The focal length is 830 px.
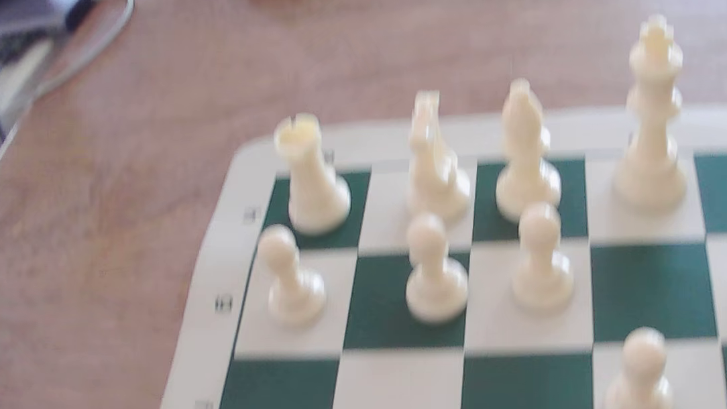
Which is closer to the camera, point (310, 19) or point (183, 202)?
point (183, 202)

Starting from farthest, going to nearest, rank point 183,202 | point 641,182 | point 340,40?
1. point 340,40
2. point 183,202
3. point 641,182

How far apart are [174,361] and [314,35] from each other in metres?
0.16

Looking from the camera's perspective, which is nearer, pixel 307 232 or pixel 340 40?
pixel 307 232

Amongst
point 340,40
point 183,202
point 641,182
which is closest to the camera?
point 641,182

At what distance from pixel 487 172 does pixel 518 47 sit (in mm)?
69

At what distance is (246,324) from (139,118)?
135 millimetres

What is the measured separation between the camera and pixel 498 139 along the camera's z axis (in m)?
0.28

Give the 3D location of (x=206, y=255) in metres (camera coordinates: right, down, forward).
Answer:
(-0.055, 0.016, 0.279)

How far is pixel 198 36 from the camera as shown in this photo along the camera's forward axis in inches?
14.91

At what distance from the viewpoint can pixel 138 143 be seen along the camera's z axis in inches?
13.07

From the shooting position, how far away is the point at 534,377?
219 millimetres

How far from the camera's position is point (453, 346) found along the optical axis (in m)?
0.23

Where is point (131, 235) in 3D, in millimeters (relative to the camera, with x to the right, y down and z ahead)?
(-88, 10, 295)

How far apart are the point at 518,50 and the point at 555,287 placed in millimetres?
120

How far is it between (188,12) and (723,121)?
26.2 cm

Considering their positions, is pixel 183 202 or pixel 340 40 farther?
pixel 340 40

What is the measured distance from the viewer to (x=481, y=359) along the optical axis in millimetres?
227

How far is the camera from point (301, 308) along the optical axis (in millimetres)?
247

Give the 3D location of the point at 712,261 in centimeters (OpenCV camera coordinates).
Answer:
(10.3, 1.6, 23.1)

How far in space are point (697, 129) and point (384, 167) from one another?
109mm

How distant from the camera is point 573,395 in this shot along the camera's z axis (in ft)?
0.70

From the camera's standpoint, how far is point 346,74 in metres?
0.33
